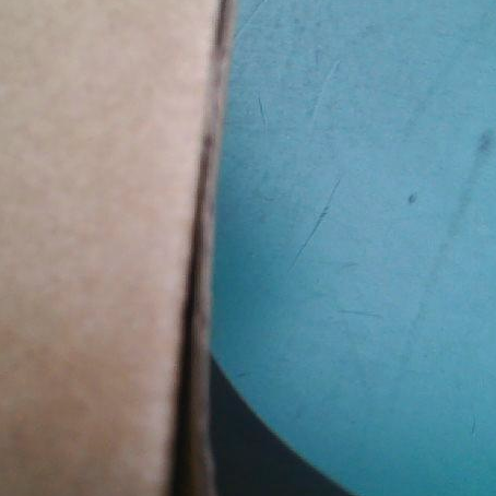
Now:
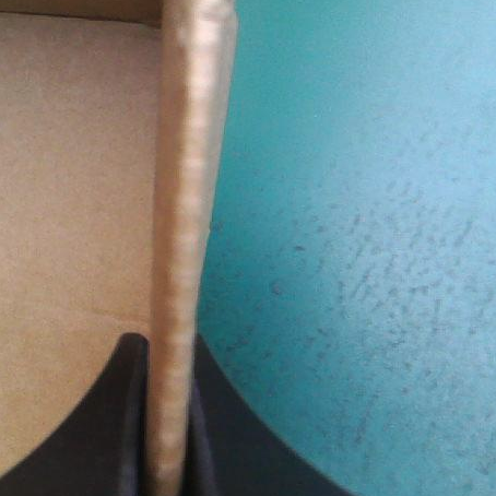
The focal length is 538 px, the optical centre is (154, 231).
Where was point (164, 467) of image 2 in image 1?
moved
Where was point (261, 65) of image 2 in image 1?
out of view
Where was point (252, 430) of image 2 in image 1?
on the gripper
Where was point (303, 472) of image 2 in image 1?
on the gripper
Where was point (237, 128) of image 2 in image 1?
out of view
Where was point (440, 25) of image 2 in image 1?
out of view
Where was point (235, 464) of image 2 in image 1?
on the gripper
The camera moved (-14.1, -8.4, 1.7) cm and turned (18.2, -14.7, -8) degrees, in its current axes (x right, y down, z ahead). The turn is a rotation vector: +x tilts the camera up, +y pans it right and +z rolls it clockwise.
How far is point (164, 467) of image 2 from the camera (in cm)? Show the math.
In image 1: it moved, so can't triangulate
Estimated depth ≈ 8.8 cm
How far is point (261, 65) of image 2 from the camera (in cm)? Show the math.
In image 1: out of view, so can't triangulate
Estimated depth ≈ 32.6 cm
